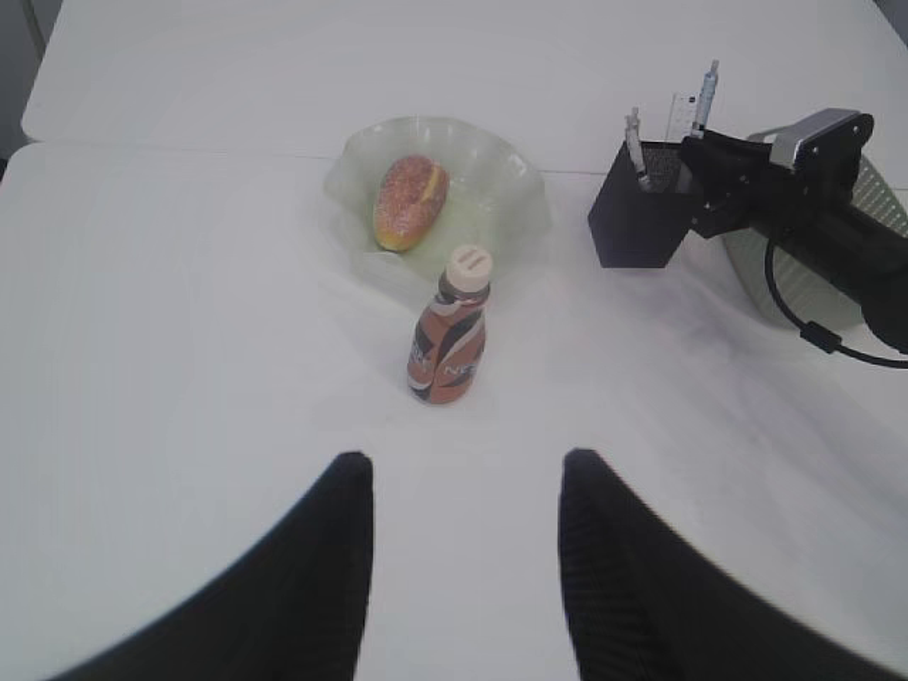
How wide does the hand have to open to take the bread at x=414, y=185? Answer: About 0.058 metres.
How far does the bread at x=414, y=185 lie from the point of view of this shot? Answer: Estimated at 0.659 metres.
